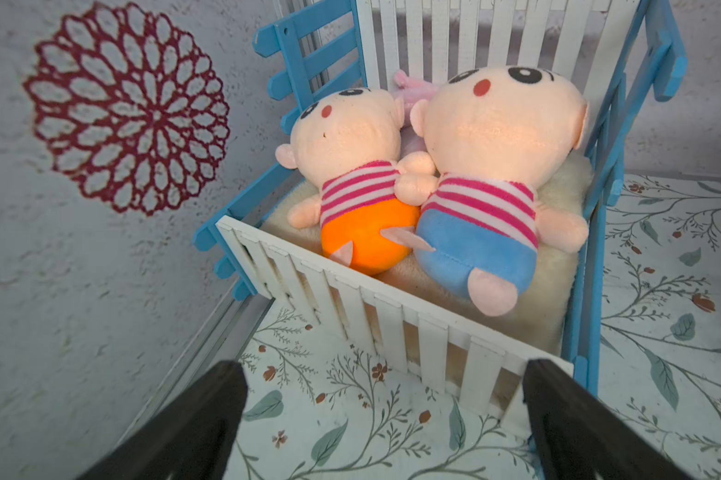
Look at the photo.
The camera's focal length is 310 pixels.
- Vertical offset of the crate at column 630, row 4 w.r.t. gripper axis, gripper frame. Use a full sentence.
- Relative to where the jaws point in the wrist view, the crate at column 630, row 4 is 10.9 centimetres up.
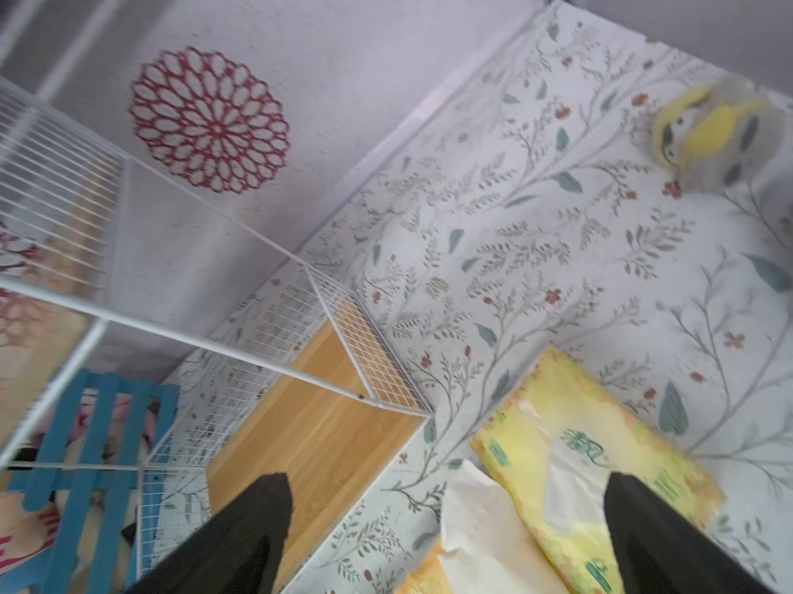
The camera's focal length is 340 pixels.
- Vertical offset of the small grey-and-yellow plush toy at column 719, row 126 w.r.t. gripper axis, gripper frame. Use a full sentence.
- Relative to where the jaws point in the wrist view, the small grey-and-yellow plush toy at column 719, row 126 is 8.3 centimetres up.
